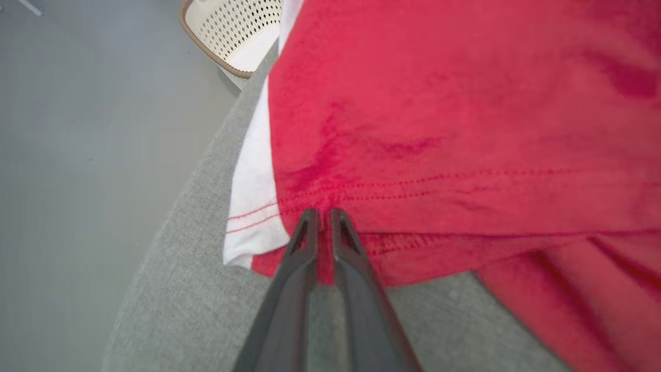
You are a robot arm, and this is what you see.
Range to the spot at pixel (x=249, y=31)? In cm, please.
Around 53.9 cm.

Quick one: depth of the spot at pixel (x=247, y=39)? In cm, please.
The camera is 54.3 cm from the spot at pixel (x=247, y=39).

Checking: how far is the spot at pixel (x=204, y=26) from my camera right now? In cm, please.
The camera is 48.6 cm from the spot at pixel (x=204, y=26).

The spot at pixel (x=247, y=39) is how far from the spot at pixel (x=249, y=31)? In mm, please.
Somewhere around 16 mm.

